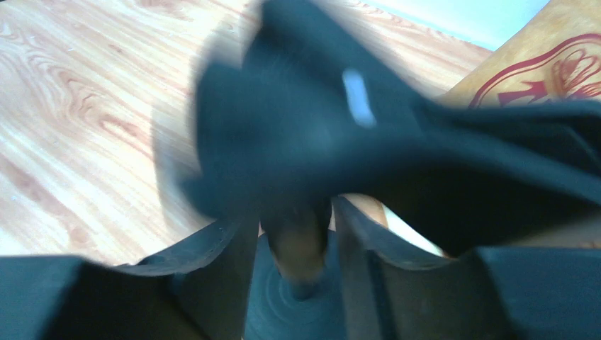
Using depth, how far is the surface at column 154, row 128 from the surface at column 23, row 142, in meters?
~0.135m
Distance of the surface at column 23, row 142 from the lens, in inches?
Roughly 12.4in from the viewpoint.
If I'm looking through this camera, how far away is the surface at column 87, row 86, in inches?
13.9in or so.
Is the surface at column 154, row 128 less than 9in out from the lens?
No
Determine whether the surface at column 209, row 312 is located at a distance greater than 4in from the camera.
No
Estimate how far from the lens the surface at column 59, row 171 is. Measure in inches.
Approximately 11.7in.
